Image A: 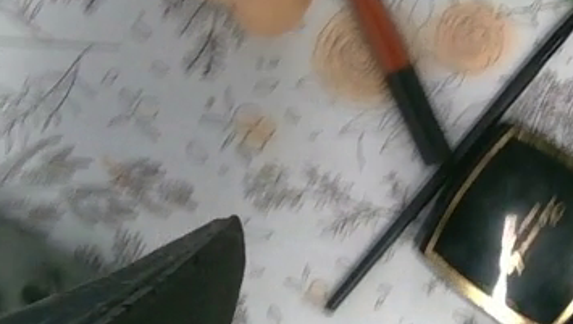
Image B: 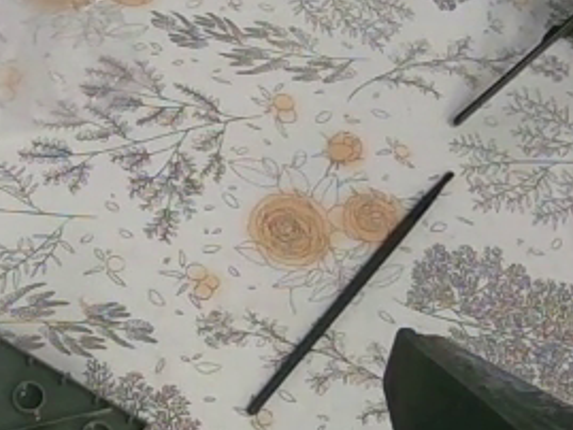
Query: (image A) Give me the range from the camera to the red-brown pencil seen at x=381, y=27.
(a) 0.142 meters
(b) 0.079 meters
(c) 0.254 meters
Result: (c) 0.254 meters
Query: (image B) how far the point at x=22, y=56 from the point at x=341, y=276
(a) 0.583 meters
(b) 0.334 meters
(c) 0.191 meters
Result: (c) 0.191 meters
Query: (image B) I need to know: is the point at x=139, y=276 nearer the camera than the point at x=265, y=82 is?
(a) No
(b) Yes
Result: (b) Yes
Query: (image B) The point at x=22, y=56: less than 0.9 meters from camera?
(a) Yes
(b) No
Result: (a) Yes
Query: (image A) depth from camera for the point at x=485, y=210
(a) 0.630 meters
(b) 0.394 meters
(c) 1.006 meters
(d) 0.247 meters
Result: (d) 0.247 meters
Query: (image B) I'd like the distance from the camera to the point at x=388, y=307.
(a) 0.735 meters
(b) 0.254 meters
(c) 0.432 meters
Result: (c) 0.432 meters
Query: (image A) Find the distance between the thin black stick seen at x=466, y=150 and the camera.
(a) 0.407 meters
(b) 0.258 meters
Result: (b) 0.258 meters
